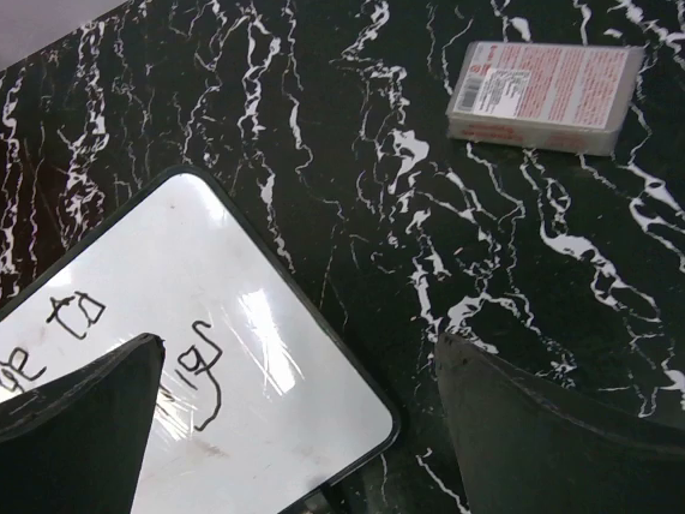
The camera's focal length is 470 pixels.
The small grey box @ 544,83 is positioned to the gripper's right.
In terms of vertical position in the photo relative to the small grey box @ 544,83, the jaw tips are further down.
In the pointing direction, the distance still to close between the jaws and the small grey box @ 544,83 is 23 cm.
